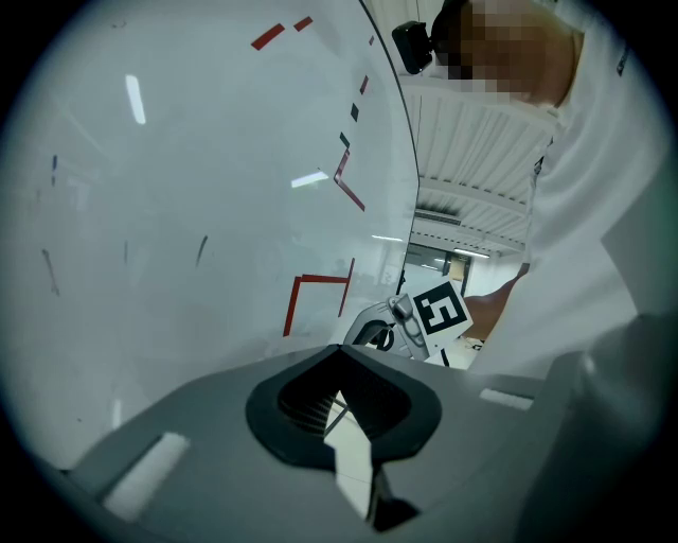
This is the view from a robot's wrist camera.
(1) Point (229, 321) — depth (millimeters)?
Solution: 125 mm
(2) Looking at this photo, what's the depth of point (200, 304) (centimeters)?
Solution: 10.1 cm
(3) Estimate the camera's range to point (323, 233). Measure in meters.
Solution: 0.216 m
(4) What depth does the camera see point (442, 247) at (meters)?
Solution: 4.645 m
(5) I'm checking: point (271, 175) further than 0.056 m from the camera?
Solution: yes
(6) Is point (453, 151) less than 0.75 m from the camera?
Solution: no
